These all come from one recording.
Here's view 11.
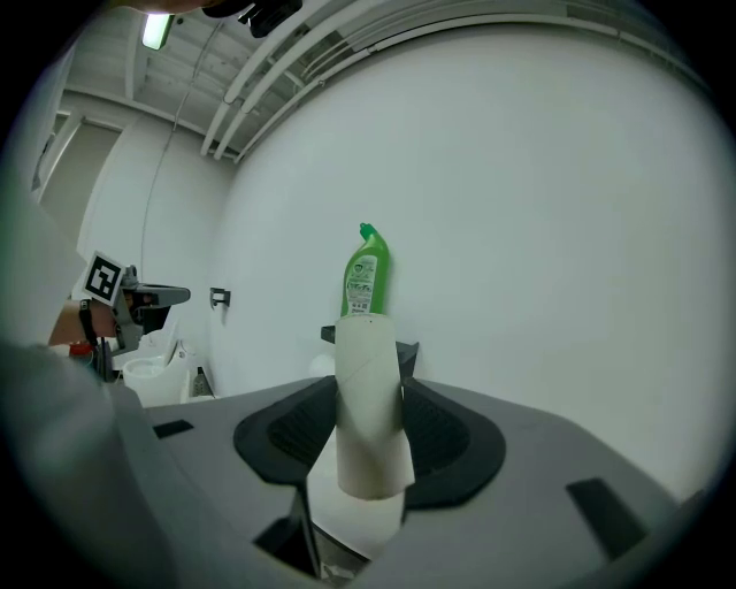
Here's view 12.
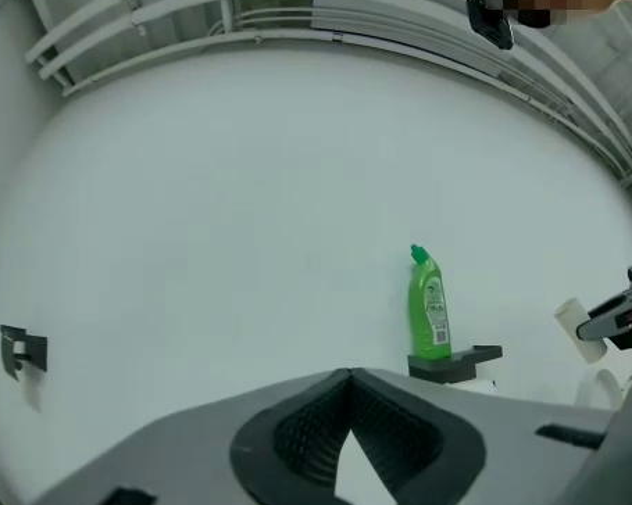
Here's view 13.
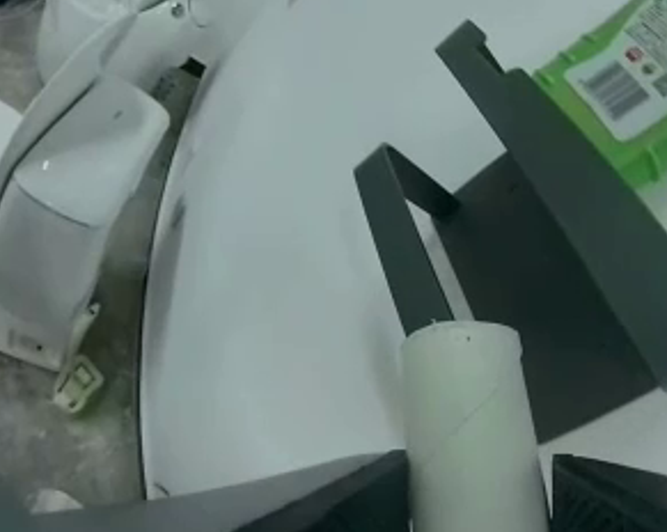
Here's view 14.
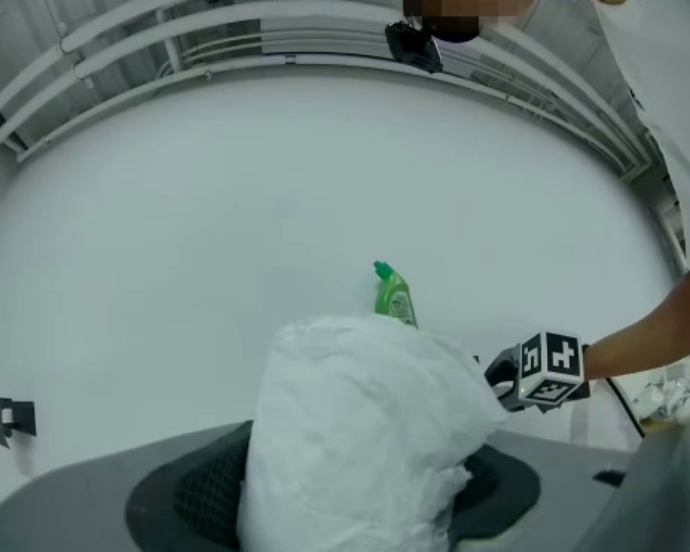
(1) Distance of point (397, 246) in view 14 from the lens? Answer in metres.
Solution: 0.542 metres.
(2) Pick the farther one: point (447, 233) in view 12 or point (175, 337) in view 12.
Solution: Point (447, 233) in view 12.
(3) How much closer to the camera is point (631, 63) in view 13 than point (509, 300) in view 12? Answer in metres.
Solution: 0.300 metres.
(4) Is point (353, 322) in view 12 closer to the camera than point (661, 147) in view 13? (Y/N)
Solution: N.
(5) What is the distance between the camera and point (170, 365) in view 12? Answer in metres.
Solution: 0.353 metres.
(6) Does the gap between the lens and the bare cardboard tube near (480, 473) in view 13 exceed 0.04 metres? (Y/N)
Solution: Y.
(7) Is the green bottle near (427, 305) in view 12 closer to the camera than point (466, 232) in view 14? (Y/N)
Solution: Y.
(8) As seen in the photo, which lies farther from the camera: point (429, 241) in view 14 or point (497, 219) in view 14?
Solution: Point (497, 219) in view 14.
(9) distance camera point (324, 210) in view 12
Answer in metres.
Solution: 0.483 metres.
